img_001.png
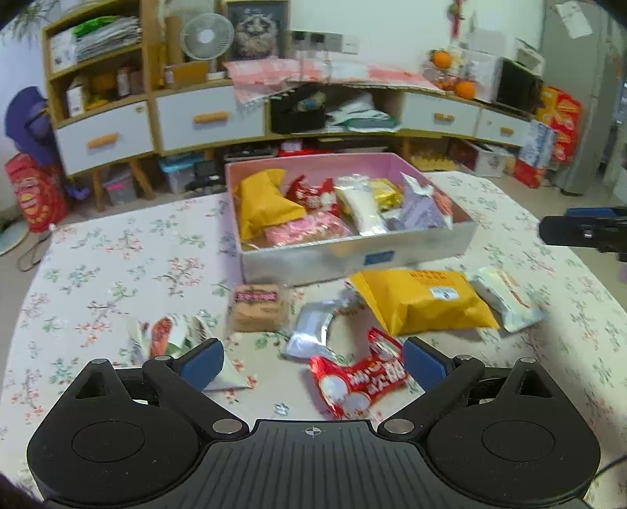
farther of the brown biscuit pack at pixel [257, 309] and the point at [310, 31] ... The point at [310, 31]
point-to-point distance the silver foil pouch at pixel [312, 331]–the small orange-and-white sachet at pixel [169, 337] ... 10.2 cm
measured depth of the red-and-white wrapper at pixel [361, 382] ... 17.7 cm
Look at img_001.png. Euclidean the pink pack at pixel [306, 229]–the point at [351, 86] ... 90.4 cm
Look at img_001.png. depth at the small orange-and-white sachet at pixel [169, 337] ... 16.4 cm
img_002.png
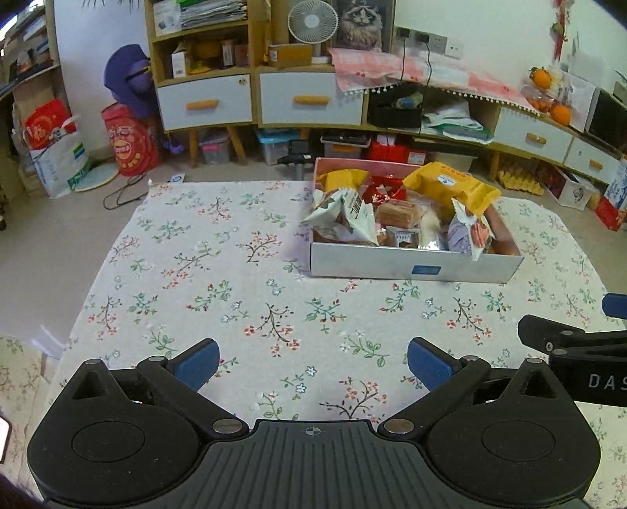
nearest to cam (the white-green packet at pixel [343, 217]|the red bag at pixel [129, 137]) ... The white-green packet
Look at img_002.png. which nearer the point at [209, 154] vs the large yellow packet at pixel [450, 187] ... The large yellow packet at pixel [450, 187]
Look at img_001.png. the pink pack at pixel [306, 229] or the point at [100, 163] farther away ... The point at [100, 163]
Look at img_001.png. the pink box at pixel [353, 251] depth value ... 25.4 cm
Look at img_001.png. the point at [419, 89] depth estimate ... 96.1 cm
